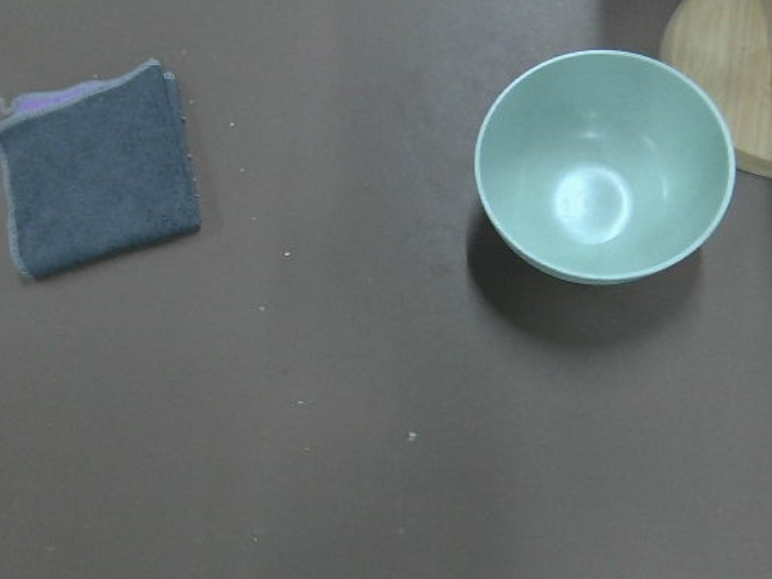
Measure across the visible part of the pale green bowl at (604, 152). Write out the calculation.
Physical size ≈ 13.3 cm
Opposite edges: (484, 205), (726, 125)
Apparent size = √((726 - 484)² + (205 - 125)²) = 255 px
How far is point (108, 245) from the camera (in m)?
0.45
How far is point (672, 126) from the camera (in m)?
0.39
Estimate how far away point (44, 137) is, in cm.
47.4
